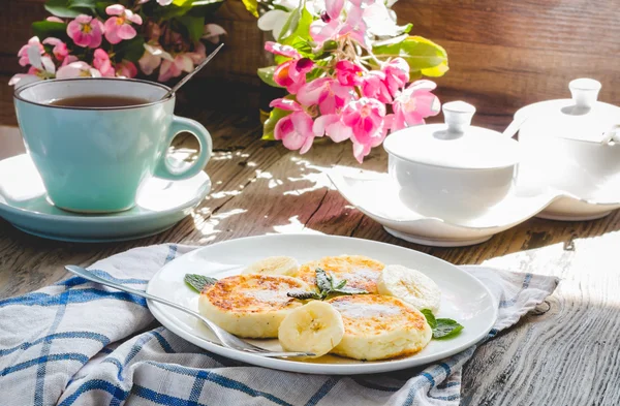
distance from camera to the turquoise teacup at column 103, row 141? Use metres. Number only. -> 0.901
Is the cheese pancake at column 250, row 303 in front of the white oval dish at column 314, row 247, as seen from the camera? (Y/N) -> Y
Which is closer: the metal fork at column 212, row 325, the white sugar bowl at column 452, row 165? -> metal fork
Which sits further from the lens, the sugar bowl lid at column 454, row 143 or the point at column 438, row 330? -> sugar bowl lid at column 454, row 143
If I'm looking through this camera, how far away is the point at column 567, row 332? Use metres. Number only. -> 0.809
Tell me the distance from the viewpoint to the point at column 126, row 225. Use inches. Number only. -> 35.6
